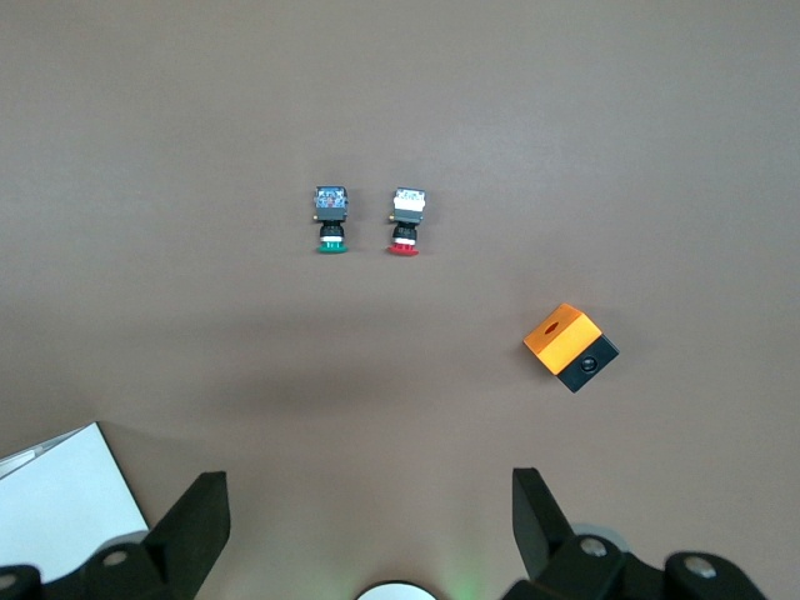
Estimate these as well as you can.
Query: Test item: indicate whether the orange block is located left or right of the gripper.
Result: right
Query: Report the distance the orange block lies ahead of the fingertips along the gripper's heading. Measure in centimetres.
Result: 37.6
